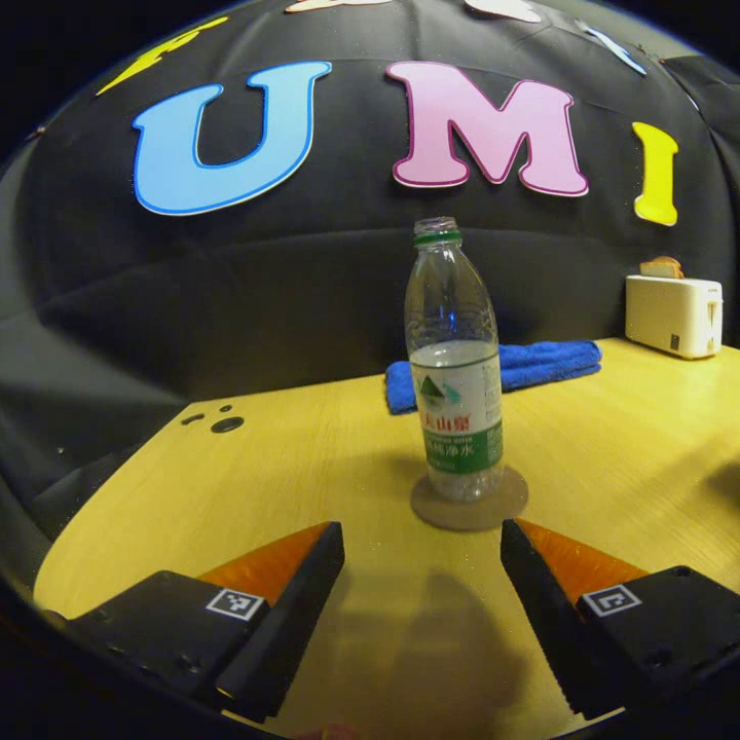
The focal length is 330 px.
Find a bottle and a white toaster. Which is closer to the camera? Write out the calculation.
Bottle: at (448, 306), depth ≈ 19.4 cm
White toaster: at (672, 304), depth ≈ 47.2 cm
Compare the depths: 19.4 < 47.2
Closer: bottle
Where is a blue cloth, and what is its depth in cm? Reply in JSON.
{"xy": [540, 363], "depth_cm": 47.4}
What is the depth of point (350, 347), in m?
0.531
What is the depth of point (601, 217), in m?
0.491
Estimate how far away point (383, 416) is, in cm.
41.4
